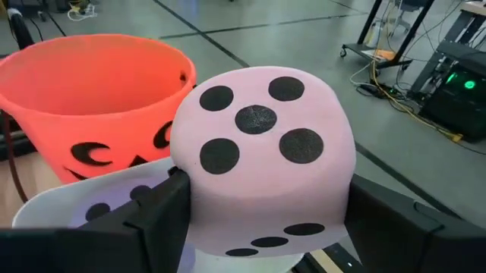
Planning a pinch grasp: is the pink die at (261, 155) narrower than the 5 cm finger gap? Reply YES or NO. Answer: NO.
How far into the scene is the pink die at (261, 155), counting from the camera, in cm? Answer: Approx. 9.4 cm.
